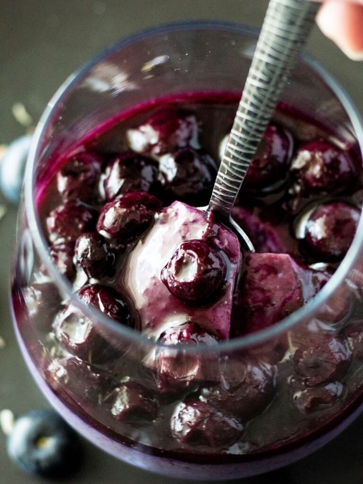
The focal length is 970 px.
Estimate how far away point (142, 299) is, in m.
0.171
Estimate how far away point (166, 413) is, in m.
0.169
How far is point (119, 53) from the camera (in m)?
0.188
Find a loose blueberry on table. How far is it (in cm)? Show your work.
Location: (45, 445)
Opposite edges: (14, 427), (79, 464)
Size in the image = √((79 − 14)² + (464 − 427)²) = 75 px
Real size ≈ 1.6 cm
Depth = focal length × real size / size in the image = 970 × 1.6 / 75 = 20.7 cm
